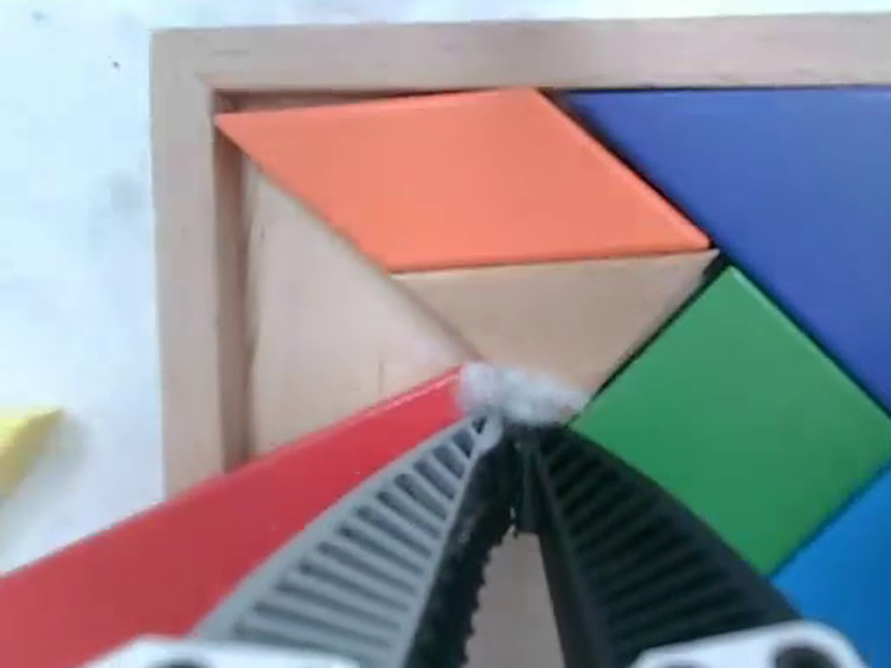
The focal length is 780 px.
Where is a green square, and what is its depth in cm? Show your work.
Location: (736, 416)
Endpoints: (651, 343), (830, 516)
Size in pixels = √((830 − 651)² + (516 − 343)²) = 249 px
Physical size ≈ 3.6 cm
Depth = focal length × physical size / size in pixels = 780 × 3.6 / 249 = 11.3 cm
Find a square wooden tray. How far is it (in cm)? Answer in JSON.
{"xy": [554, 49], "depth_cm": 11.1}
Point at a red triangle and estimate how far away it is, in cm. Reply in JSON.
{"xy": [208, 530], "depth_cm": 11.8}
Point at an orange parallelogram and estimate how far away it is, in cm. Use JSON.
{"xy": [461, 173], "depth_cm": 11.3}
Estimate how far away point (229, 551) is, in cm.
11.7
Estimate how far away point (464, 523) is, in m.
0.10
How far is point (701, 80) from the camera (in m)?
0.11
